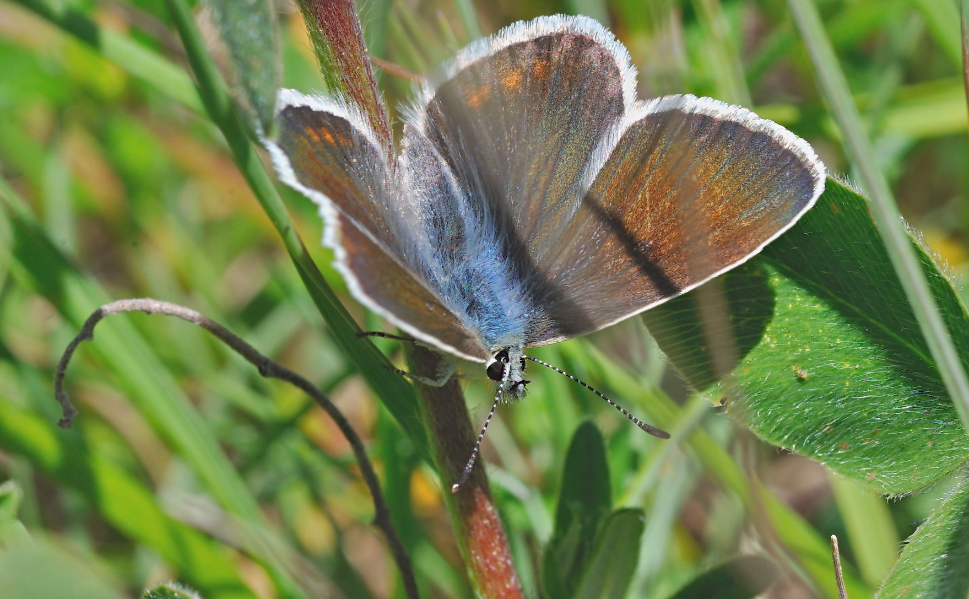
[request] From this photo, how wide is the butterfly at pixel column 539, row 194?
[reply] 2.4 centimetres
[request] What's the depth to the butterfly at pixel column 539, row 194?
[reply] 6.2 centimetres
